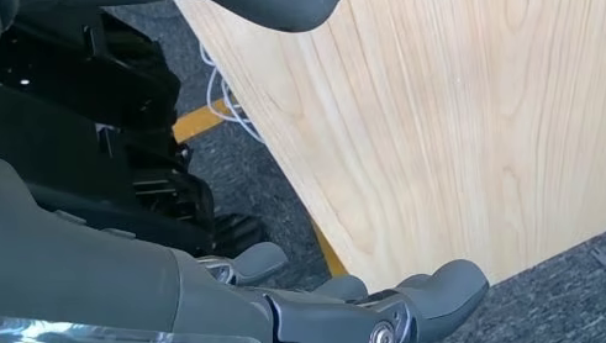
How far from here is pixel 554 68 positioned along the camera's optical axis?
15.44 inches

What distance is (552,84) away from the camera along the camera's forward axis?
40.6cm

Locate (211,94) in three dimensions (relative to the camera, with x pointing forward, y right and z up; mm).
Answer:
(1034, -174, 150)

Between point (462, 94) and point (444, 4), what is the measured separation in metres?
0.088

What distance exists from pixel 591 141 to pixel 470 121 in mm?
170

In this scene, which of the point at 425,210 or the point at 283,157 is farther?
the point at 425,210

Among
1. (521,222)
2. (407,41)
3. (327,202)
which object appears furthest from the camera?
(521,222)

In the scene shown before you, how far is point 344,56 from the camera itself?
0.323 meters

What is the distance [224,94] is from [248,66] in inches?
28.97

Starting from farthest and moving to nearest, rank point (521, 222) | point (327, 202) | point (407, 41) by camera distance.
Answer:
point (521, 222) > point (327, 202) > point (407, 41)

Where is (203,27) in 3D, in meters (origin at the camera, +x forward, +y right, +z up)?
(0.279, -0.052, 0.076)

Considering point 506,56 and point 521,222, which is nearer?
point 506,56

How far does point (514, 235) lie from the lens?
0.598m

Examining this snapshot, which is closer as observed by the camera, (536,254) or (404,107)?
(404,107)

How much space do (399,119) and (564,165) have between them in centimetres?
23.5

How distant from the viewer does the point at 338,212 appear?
0.451m

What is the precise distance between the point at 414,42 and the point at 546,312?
48.3 cm

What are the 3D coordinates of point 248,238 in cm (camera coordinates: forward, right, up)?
(83.8, -8.2, -10.3)

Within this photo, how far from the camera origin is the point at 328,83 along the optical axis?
1.100 ft

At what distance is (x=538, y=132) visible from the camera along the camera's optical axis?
0.454m

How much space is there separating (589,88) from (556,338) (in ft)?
1.171

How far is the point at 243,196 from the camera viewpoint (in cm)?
91.1

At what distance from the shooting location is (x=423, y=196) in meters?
0.476
